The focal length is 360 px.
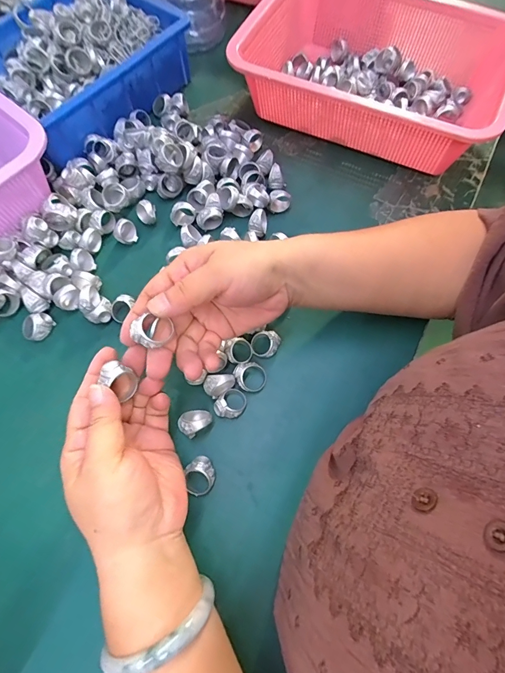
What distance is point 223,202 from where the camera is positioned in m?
0.39

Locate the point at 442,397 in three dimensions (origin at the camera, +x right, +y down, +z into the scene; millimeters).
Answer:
(114, 36, 210)

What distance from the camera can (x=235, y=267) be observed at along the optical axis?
244 mm

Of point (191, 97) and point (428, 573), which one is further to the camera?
point (191, 97)

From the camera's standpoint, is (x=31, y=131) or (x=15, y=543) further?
(x=31, y=131)

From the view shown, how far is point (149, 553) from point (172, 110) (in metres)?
0.46

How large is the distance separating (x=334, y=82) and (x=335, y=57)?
0.07 meters

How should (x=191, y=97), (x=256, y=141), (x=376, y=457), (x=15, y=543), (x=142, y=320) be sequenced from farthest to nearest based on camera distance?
(x=191, y=97)
(x=256, y=141)
(x=15, y=543)
(x=142, y=320)
(x=376, y=457)

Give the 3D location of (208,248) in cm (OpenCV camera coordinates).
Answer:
(-3.1, -6.3, 25.6)

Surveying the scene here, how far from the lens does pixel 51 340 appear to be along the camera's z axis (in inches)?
13.86

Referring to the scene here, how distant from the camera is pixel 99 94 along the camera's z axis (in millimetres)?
398

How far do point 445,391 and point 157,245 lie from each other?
1.020 feet

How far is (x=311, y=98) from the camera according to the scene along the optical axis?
366 millimetres

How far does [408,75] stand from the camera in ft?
1.47

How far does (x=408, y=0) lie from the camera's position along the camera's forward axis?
420 millimetres

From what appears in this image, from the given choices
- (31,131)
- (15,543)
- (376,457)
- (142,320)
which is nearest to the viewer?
(376,457)

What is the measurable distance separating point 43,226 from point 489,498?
1.345 feet

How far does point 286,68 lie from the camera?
45.2 centimetres

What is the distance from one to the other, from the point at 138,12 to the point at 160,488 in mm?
522

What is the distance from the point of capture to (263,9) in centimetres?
40.0

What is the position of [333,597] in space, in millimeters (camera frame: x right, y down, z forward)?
(43, 137, 188)

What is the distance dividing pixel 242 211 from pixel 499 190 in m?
1.44
